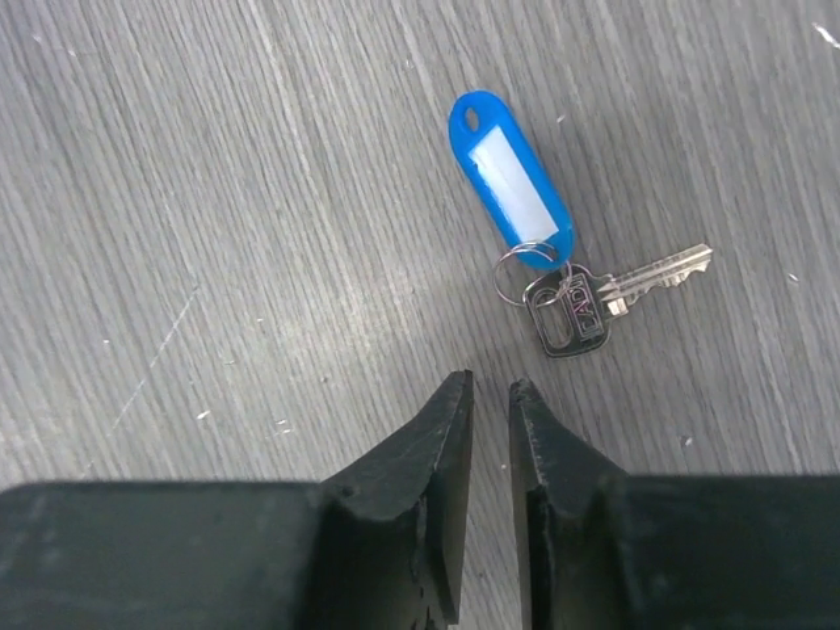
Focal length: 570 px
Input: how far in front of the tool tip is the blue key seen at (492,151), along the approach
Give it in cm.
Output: 3.9 cm.
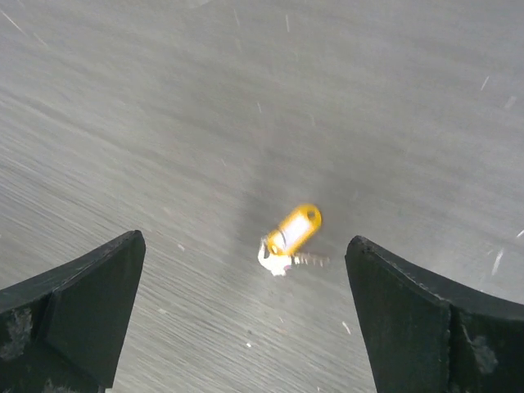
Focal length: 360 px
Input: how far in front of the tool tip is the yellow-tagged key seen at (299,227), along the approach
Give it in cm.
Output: 7.8 cm.
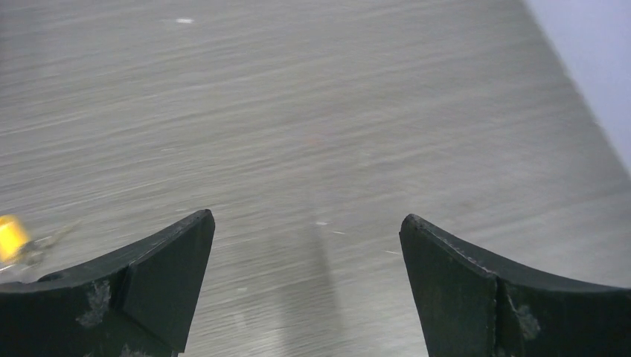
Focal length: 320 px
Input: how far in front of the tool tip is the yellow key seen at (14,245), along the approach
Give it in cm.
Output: 5.6 cm.
